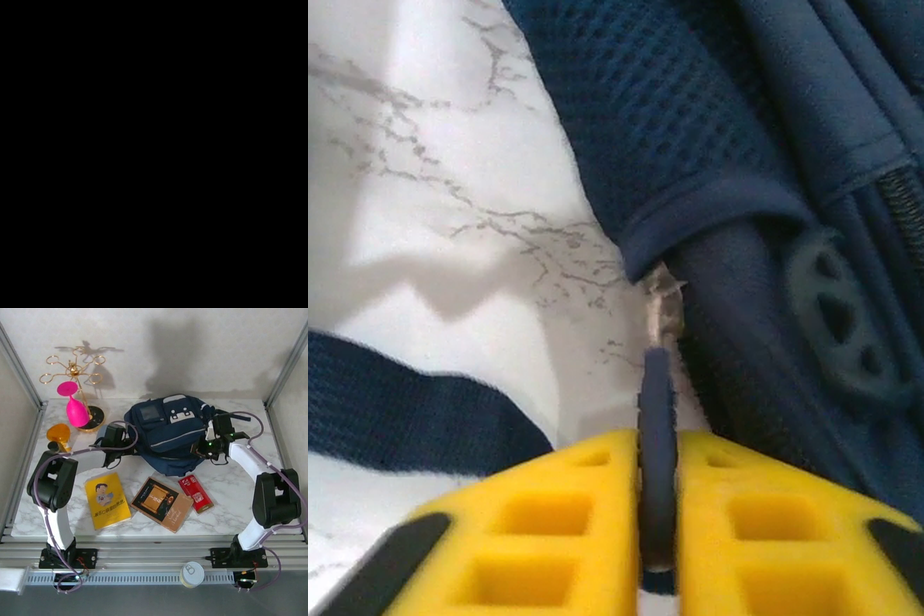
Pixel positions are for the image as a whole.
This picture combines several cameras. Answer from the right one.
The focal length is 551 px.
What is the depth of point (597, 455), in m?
0.081
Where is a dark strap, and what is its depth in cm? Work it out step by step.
Pixel: (361, 410)
Edges: (374, 469), (398, 363)
Apparent span = sqrt((398 - 374)^2 + (469 - 363)^2) = 109 px
Actual span ≈ 2.3 cm
Distance from the camera = focal length * actual span / apparent span = 551 * 2.3 / 109 = 11.6 cm
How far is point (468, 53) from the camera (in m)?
0.146
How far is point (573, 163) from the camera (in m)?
0.149
